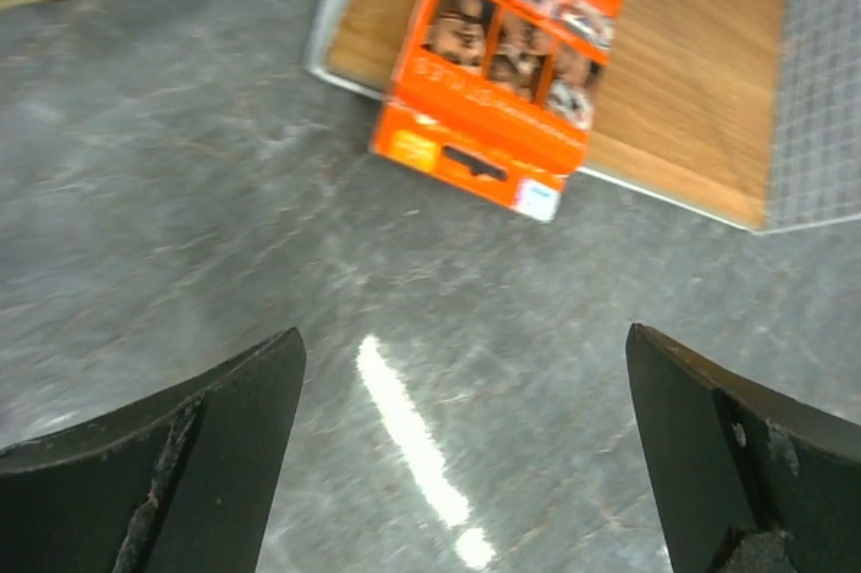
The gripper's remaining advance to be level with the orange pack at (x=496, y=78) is 0.156m.
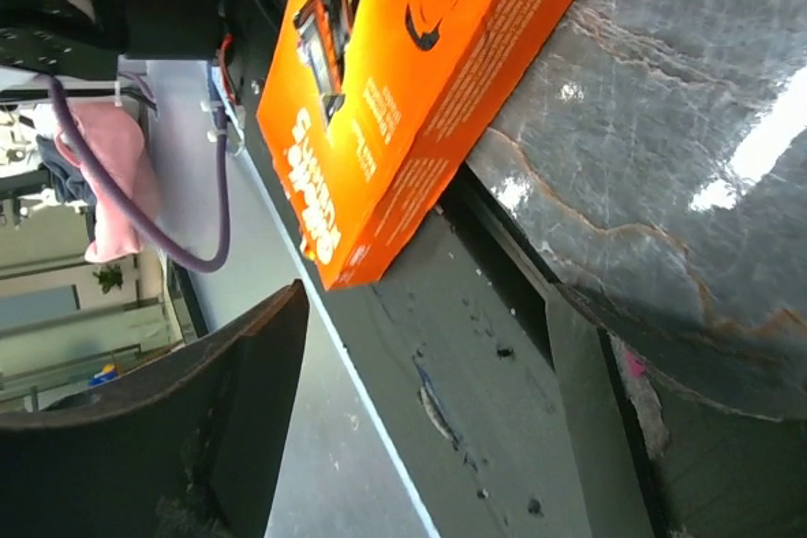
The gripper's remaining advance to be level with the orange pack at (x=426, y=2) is 0.056m.
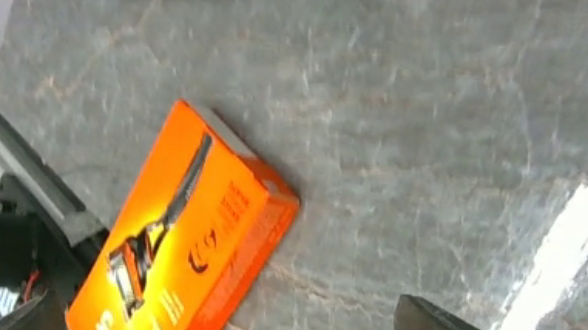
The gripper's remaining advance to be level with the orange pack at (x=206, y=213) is 0.134m.
